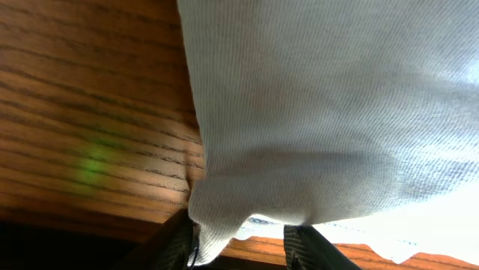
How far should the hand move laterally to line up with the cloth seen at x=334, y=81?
right: 1.0 inches
